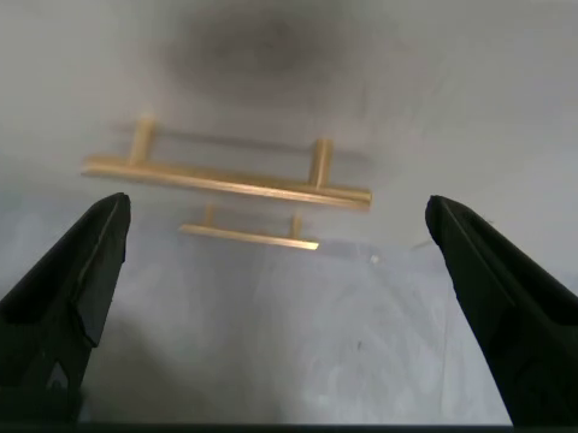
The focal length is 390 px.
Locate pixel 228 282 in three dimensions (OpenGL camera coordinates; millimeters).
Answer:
(-94, -100, -596)

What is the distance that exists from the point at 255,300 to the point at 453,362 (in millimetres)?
292

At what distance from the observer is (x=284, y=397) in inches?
22.44

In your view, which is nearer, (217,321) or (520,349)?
(520,349)

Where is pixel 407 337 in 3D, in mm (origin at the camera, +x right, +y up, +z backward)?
(169, -174, -584)

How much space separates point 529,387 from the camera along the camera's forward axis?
0.282 ft

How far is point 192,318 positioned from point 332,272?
223 mm

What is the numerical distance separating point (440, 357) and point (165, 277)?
41.8cm

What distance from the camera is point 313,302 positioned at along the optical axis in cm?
59.2

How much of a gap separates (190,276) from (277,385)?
0.674ft

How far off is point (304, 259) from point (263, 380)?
0.188 m

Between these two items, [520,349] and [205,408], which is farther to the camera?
[205,408]

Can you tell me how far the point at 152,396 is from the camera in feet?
1.885

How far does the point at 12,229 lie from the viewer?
0.601 metres

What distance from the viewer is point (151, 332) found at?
58.1cm

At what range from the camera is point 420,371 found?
57.4cm

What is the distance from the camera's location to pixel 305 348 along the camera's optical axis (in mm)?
580

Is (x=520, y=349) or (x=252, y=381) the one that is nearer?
(x=520, y=349)

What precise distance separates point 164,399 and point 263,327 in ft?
0.606

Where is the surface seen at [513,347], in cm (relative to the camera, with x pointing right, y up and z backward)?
(4.9, -2.9, -9.1)

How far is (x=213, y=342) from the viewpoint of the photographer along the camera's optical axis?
1.905 ft
